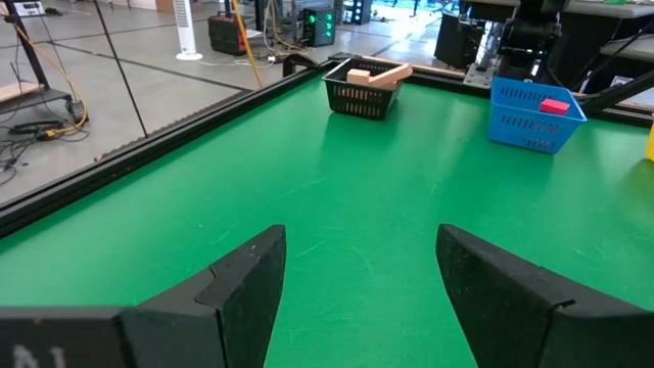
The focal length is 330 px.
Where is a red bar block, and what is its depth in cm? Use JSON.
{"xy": [553, 106], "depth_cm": 44.2}
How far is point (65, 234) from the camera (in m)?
0.274
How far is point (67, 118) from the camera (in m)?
2.327
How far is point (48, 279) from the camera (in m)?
0.236
